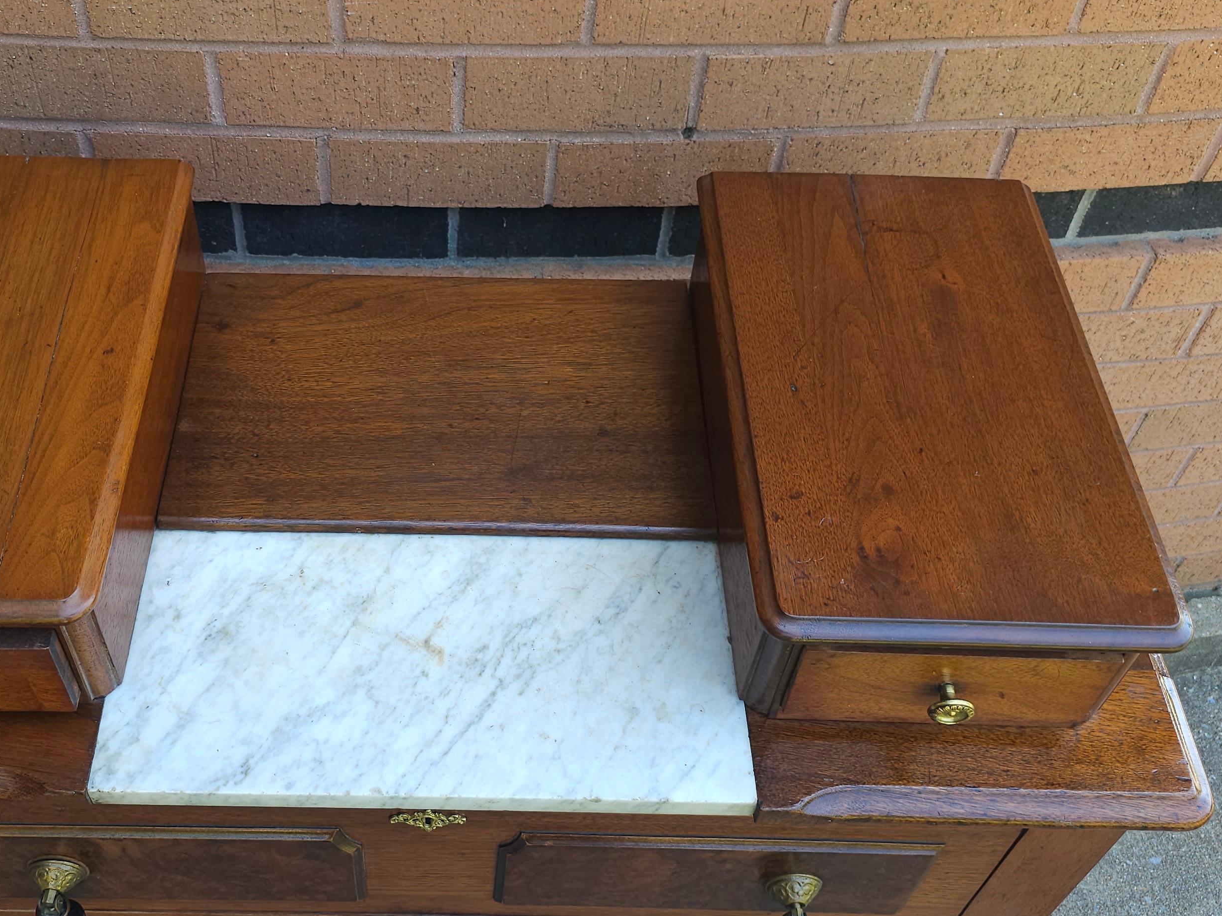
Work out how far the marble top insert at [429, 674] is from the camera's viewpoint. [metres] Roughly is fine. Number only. 0.95
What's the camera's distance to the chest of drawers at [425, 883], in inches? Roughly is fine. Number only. 41
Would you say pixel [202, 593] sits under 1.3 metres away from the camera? yes
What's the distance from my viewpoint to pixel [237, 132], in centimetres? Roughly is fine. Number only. 119
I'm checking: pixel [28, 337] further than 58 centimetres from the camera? yes
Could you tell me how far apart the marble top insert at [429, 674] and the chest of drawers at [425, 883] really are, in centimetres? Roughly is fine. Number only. 18
